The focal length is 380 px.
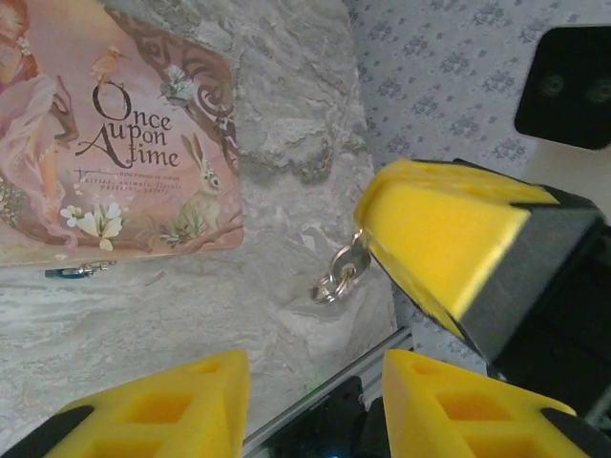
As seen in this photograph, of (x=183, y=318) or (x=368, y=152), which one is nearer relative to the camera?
(x=183, y=318)

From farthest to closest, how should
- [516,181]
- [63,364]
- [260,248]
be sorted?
1. [260,248]
2. [63,364]
3. [516,181]

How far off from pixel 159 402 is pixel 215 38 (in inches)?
18.41

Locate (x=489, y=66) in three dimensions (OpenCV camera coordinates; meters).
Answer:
(0.307, -0.280, 0.636)

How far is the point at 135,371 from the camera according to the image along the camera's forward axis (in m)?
0.331

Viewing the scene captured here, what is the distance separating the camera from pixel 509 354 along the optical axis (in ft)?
0.435

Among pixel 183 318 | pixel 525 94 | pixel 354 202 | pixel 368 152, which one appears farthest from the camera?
pixel 368 152

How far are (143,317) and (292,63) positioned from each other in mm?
417

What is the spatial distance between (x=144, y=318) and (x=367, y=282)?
0.399m

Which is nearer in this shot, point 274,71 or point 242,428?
point 242,428

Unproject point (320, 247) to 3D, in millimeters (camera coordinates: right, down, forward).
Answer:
(15, 27, 563)

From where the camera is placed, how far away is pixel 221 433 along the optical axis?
68 mm

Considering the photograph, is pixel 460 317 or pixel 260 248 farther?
pixel 260 248

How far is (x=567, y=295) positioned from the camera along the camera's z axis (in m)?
0.127

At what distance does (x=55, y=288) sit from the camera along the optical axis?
0.291m

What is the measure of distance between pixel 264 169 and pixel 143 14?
211 mm

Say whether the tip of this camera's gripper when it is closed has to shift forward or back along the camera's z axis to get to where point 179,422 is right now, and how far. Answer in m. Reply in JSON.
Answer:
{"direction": "back", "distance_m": 0.033}

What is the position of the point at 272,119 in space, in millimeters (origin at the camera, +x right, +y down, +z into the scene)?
(-51, -150, 512)

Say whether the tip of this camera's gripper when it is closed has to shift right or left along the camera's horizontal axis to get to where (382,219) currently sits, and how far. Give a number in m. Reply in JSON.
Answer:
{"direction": "right", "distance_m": 0.018}

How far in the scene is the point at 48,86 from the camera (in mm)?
227

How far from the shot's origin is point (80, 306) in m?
0.303

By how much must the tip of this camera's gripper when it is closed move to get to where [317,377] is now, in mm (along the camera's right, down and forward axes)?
(9, 171, 429)

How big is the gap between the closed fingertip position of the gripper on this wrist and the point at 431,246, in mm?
44

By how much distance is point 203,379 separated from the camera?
73 millimetres

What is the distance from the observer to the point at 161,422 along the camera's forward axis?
0.070 metres

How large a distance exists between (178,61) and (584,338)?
319 millimetres

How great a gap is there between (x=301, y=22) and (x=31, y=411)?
0.592m
